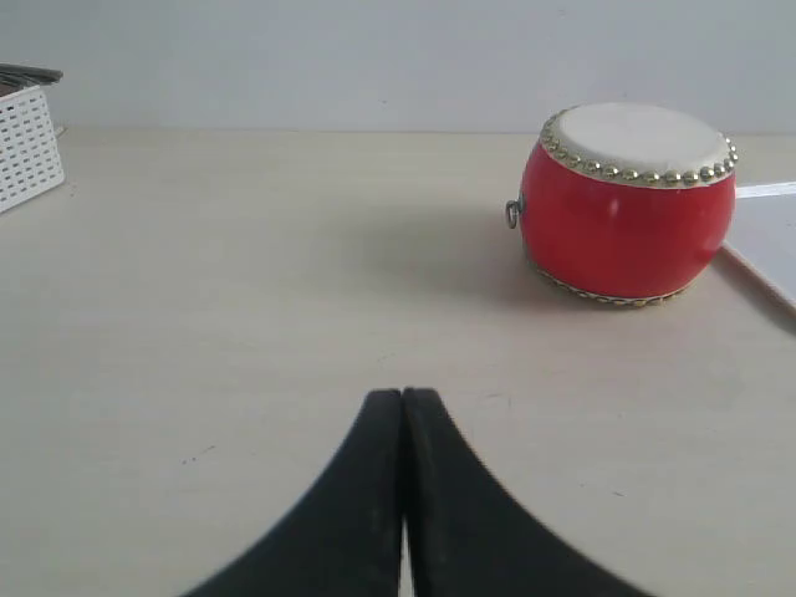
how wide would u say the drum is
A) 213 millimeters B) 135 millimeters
B)
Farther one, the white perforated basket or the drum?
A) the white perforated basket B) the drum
A)
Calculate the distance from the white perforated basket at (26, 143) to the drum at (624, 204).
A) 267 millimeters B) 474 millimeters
B)
